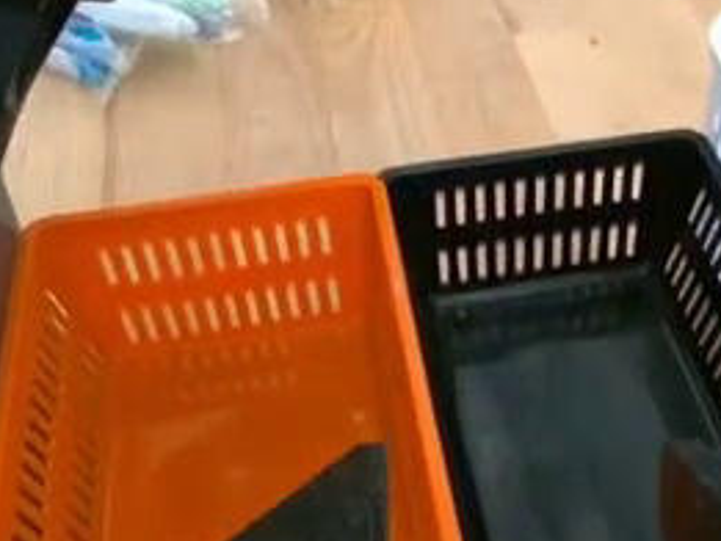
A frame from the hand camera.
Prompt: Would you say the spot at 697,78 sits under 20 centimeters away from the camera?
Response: no

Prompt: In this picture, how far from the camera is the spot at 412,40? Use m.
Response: 0.435 meters

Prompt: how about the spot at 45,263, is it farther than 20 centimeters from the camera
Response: yes

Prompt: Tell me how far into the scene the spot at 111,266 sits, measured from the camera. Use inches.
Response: 11.4 inches

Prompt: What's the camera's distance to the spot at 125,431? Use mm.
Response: 292 millimeters

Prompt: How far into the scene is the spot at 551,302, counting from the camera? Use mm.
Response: 312 millimeters

